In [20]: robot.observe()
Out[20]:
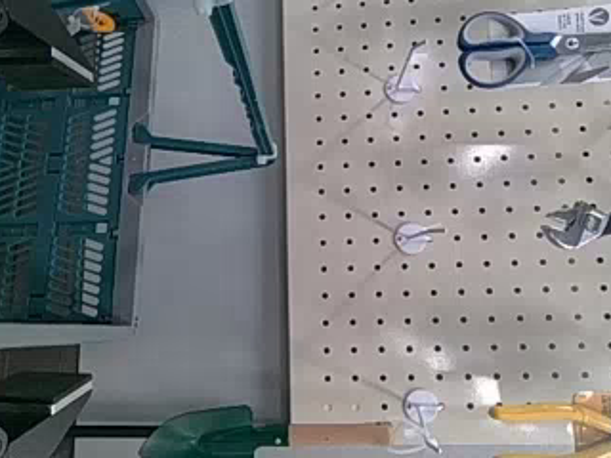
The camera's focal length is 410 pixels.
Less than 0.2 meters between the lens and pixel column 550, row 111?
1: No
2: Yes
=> 1
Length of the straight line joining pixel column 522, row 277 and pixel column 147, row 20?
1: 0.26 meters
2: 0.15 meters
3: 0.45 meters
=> 3
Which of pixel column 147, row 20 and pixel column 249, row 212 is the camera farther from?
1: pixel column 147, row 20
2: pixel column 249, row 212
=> 2
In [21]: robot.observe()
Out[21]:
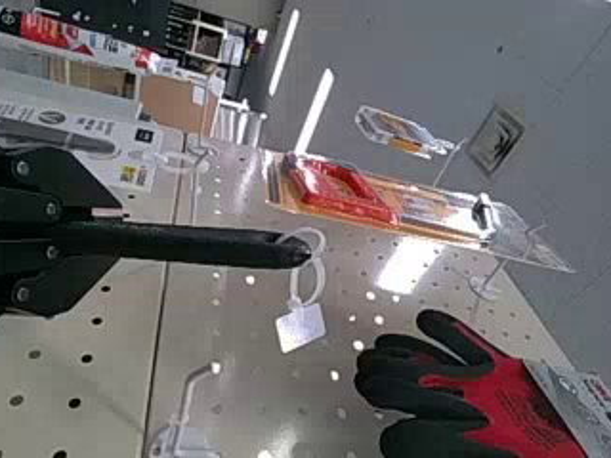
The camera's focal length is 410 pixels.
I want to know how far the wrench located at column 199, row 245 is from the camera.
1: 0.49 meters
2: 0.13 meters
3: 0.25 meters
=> 2
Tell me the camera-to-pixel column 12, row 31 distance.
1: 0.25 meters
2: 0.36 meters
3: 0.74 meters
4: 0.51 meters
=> 2
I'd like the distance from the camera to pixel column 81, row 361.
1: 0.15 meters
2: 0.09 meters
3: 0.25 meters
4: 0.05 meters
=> 3
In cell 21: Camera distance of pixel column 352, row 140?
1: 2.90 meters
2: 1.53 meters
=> 1
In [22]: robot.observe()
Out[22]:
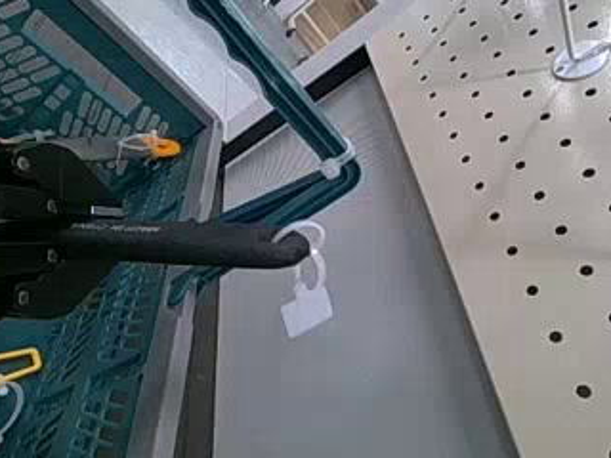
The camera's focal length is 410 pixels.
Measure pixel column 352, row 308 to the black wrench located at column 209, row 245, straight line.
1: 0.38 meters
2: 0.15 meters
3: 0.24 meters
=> 3
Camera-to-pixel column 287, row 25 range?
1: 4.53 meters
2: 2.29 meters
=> 1
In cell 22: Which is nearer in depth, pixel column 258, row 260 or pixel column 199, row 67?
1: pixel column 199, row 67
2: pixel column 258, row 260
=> 2
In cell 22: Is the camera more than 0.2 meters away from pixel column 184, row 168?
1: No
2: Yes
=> 2
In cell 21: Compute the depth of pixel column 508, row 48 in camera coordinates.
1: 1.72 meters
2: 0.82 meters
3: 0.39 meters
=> 1
